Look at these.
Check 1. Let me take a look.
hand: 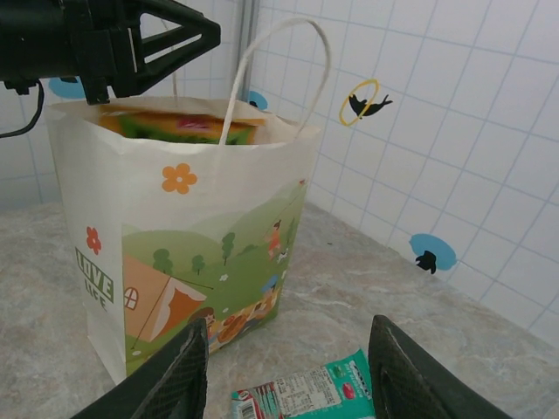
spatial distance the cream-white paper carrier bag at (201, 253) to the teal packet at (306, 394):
18 centimeters.
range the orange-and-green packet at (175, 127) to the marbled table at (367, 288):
39 centimeters.
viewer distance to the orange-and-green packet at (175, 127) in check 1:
36 centimeters.
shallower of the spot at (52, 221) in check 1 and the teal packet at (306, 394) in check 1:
The teal packet at (306, 394) in check 1.
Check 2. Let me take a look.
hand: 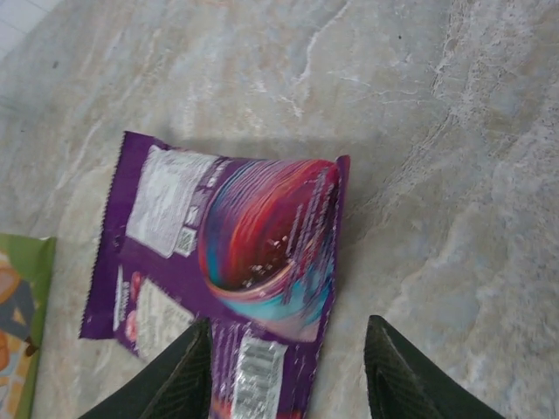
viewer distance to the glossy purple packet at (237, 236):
14 centimeters.
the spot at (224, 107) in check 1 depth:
39 centimeters.
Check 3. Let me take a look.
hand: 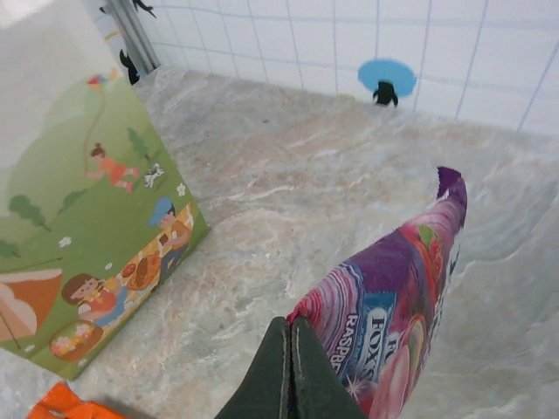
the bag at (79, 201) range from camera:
26 centimeters.
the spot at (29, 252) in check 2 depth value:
29 centimeters.
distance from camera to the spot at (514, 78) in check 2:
12 centimeters.
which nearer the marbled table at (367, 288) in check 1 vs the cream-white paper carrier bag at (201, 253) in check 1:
The cream-white paper carrier bag.
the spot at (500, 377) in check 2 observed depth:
11 centimeters.
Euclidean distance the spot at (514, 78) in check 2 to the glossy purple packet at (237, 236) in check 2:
12 centimeters.
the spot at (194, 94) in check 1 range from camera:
80 centimeters.
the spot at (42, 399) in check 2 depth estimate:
28 centimeters.
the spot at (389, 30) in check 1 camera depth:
59 centimeters.
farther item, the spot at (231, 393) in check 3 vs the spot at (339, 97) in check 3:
The spot at (339, 97) in check 3.
